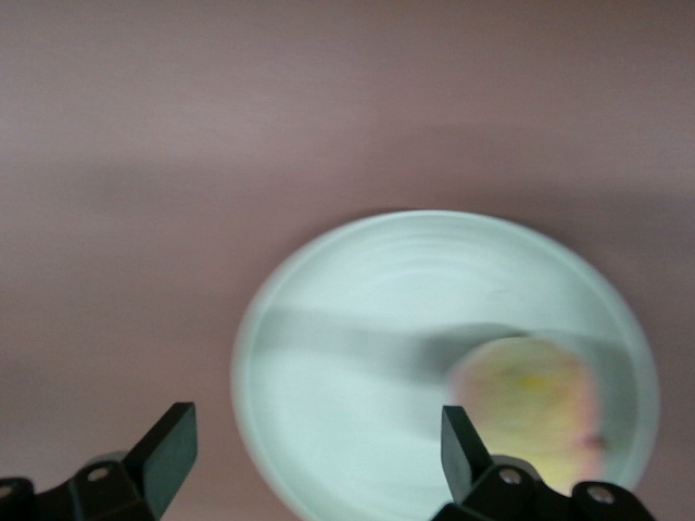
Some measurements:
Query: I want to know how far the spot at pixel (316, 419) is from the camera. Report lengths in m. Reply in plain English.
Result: About 0.267 m from the camera.
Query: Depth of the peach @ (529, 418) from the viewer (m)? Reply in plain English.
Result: I'd estimate 0.212 m.
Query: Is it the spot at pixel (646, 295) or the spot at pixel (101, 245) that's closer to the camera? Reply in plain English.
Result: Looks like the spot at pixel (646, 295).
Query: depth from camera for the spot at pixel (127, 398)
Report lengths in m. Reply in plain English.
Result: I'd say 0.305 m.
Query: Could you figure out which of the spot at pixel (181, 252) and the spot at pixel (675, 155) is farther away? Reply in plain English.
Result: Looks like the spot at pixel (181, 252).
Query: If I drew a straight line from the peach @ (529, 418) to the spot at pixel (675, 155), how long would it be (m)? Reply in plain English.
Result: Around 0.150 m, point to point.
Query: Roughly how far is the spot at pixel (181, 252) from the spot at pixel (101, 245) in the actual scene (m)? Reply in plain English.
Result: Roughly 0.060 m.
